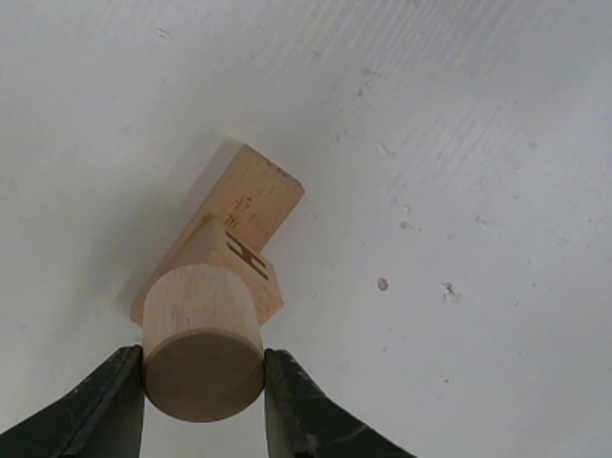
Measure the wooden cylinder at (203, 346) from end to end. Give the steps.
Actual size ≈ 3.9 cm
Edges: (203, 265), (203, 421)
Size in the image = 421 − 265 = 156 px
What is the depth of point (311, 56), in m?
0.196
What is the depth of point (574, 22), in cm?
19.4
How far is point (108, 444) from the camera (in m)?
0.106
